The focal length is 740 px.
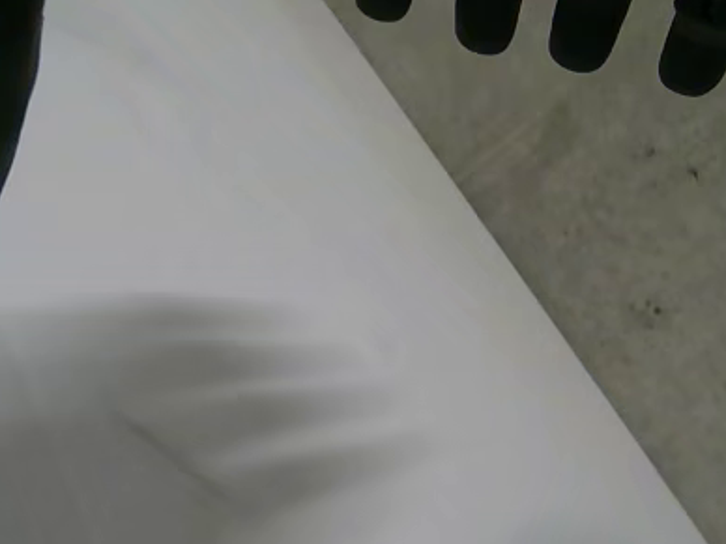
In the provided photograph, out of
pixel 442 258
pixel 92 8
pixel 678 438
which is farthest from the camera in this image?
pixel 678 438

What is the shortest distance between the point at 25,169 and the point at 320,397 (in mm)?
131

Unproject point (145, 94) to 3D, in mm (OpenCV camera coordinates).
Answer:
(-98, -80, 335)

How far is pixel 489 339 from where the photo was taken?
1.582 feet

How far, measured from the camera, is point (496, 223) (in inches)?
27.65

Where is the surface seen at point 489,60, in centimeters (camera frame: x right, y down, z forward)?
(12.1, -20.1, 71.8)

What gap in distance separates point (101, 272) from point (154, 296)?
1.9cm

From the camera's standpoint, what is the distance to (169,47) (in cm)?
39.2

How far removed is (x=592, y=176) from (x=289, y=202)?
0.375 meters

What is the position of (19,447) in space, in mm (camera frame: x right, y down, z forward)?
(-81, 41, 170)

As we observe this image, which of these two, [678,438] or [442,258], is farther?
[678,438]

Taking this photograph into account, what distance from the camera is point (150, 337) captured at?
0.230 m

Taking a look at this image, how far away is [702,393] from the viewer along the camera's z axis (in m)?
0.599

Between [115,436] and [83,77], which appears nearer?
[115,436]

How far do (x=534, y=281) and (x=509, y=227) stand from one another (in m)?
0.057

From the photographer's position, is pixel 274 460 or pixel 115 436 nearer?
pixel 115 436

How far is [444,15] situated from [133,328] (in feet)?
1.990

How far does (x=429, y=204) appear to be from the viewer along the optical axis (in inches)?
23.08

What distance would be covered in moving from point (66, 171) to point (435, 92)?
1.774ft

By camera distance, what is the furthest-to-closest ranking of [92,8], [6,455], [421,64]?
[421,64] → [92,8] → [6,455]

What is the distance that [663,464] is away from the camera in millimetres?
609

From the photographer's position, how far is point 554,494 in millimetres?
392

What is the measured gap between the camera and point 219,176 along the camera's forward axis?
1.102ft
